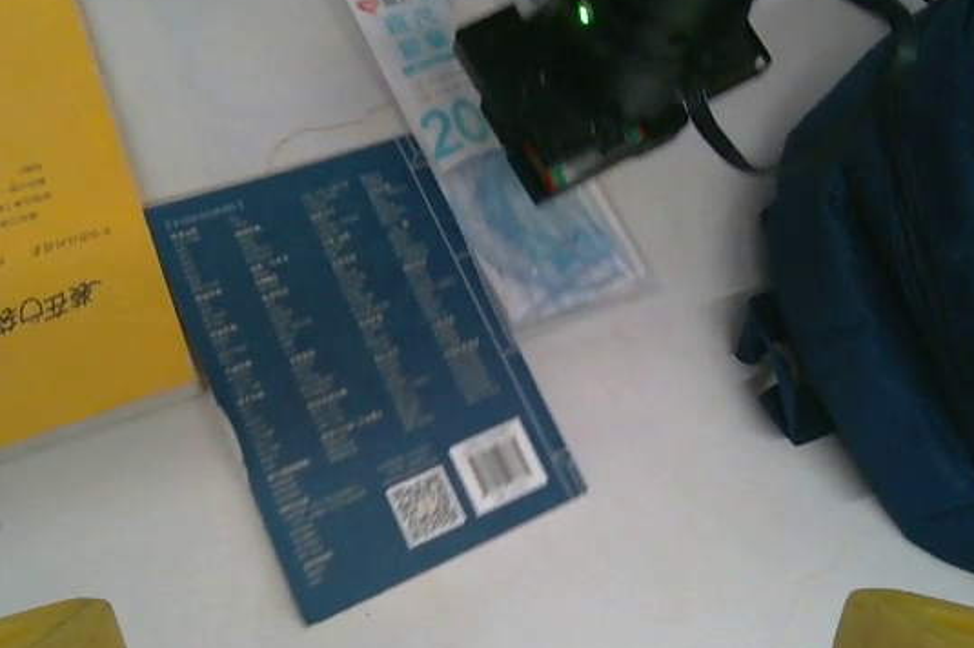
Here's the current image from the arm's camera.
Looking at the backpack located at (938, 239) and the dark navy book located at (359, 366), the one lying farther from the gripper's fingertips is the backpack.
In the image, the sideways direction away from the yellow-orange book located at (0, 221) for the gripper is right.
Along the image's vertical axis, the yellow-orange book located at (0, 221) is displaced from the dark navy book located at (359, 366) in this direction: up.
